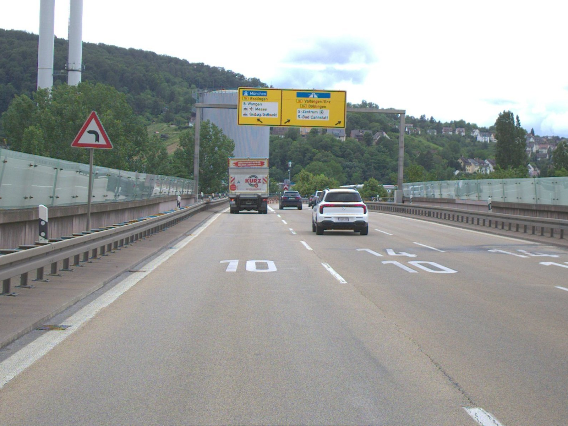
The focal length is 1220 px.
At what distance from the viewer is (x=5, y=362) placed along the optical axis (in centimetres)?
1097

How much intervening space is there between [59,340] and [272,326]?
272 cm

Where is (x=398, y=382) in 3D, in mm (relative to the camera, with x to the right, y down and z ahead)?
(934, 1380, 9963)

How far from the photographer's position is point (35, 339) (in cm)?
1271

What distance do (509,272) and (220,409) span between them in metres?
16.3

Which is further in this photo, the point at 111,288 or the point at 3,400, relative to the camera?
the point at 111,288

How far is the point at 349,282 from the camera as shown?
20956 mm

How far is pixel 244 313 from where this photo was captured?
15.6 meters

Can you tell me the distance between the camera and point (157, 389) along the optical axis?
375 inches

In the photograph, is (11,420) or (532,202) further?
(532,202)

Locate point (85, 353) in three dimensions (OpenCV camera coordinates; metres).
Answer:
(-1.89, 1.33, 11.55)

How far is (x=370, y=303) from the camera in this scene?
17146mm

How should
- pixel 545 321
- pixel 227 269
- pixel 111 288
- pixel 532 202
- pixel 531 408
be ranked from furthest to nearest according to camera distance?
pixel 532 202, pixel 227 269, pixel 111 288, pixel 545 321, pixel 531 408

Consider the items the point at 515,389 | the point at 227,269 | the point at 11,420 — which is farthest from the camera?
the point at 227,269

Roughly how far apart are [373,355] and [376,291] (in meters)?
7.53

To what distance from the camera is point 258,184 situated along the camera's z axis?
75.8 m

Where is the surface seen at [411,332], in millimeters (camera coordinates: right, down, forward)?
(1415, 1321, 13548)

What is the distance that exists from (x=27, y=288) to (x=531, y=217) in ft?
95.6

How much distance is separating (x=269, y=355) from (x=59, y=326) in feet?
11.0

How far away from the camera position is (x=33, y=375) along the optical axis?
399 inches

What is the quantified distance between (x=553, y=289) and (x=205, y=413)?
41.1ft

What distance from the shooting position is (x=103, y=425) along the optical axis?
7980mm

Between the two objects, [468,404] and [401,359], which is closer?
[468,404]
